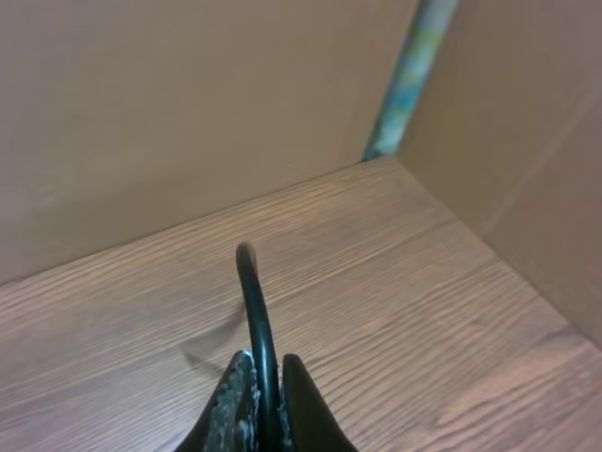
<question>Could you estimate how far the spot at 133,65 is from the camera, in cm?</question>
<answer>roughly 38.3 cm</answer>
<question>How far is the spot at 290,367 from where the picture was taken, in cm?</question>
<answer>roughly 8.4 cm</answer>
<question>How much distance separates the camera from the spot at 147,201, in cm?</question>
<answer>roughly 51.1 cm</answer>
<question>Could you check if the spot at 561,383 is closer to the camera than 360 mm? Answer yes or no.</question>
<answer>no</answer>
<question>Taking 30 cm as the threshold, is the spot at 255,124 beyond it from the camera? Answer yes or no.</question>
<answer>yes</answer>
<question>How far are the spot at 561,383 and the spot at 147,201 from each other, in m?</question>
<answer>roughly 0.549 m</answer>
